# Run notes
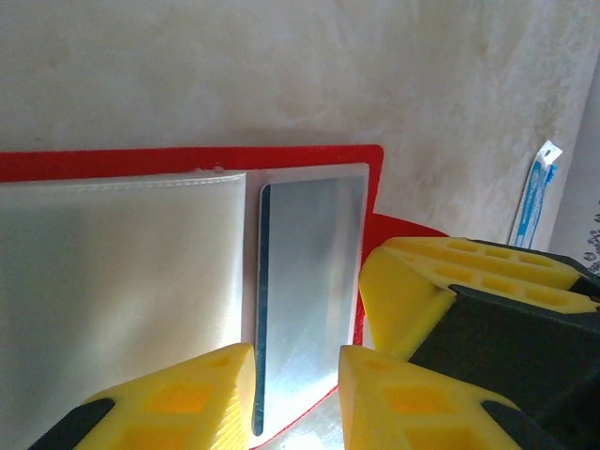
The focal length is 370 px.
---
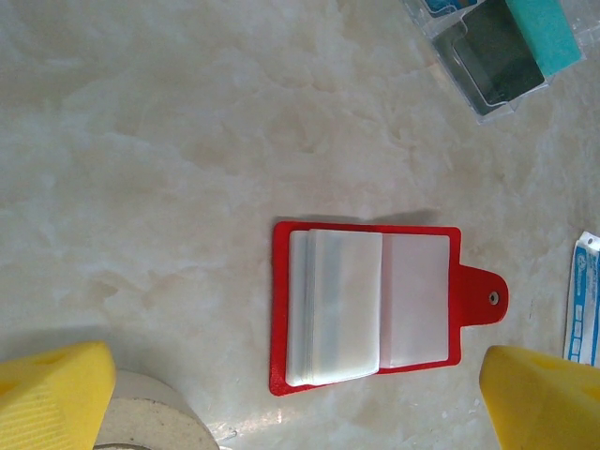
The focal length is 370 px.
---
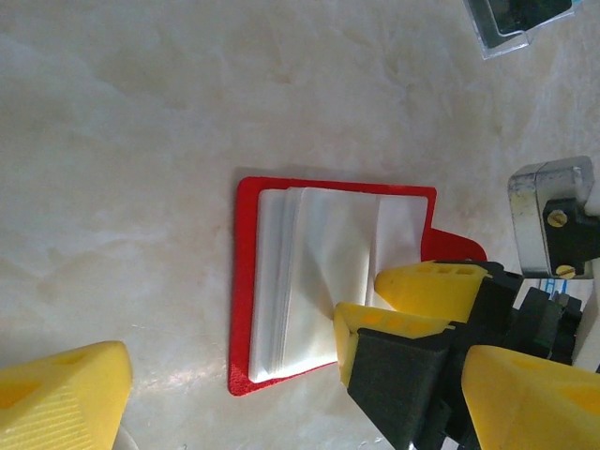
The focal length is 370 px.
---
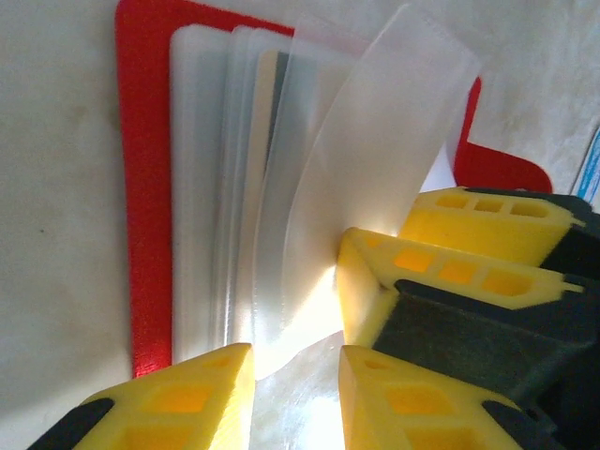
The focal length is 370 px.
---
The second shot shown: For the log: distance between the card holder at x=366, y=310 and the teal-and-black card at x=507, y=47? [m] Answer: 0.246
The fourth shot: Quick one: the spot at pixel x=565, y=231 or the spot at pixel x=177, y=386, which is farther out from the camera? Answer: spot at pixel x=565, y=231
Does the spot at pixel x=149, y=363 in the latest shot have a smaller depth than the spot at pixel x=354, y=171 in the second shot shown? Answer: Yes.
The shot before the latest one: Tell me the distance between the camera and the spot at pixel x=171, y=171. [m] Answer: 0.149
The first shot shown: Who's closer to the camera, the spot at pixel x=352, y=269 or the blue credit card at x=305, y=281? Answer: blue credit card at x=305, y=281
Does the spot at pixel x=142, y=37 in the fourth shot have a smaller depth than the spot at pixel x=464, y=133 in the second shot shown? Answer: Yes.
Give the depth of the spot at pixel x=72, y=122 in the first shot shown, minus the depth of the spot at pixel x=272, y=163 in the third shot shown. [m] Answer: -0.105
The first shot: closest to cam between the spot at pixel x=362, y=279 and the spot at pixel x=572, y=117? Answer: spot at pixel x=362, y=279
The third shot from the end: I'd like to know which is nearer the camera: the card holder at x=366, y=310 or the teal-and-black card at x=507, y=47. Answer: card holder
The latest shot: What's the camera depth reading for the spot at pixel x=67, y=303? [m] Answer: 0.083
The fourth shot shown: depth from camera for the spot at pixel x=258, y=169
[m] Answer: 0.098
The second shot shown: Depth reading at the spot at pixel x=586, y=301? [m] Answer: 0.459
